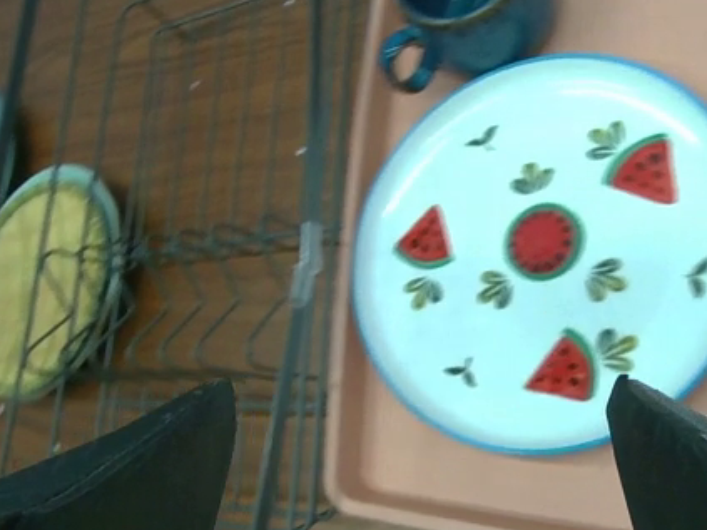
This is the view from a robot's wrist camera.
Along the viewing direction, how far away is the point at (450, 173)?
0.371 m
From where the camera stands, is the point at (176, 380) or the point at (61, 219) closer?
the point at (176, 380)
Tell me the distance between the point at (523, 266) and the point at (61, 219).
0.405 m
